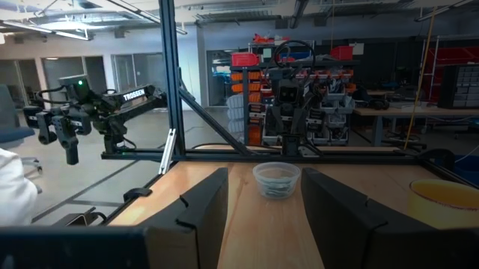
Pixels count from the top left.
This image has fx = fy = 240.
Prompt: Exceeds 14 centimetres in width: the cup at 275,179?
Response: no

